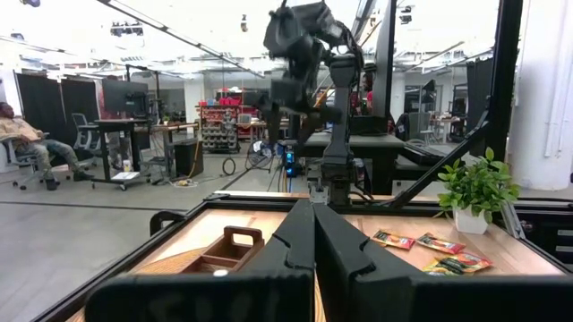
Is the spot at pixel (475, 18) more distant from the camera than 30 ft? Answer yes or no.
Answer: no
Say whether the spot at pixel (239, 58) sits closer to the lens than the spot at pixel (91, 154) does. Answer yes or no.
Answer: no
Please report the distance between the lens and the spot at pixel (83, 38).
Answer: 14.4 ft
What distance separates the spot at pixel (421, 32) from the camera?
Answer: 13.2 ft
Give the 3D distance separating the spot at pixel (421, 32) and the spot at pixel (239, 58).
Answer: 8.8 ft
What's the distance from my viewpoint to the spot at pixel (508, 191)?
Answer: 1.9 ft
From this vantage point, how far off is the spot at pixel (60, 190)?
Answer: 11.2 ft
